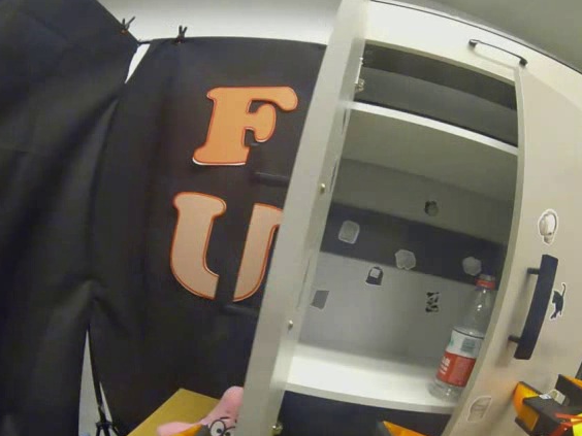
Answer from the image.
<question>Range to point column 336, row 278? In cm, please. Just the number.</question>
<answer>67.7</answer>
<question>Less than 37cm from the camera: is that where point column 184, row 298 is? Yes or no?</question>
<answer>No.</answer>
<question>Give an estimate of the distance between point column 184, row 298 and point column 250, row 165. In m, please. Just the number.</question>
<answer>0.469</answer>
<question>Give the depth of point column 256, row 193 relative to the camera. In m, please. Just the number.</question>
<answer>0.913</answer>
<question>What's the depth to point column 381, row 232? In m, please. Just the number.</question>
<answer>0.690</answer>
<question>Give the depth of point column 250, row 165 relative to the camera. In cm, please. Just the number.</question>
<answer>93.1</answer>
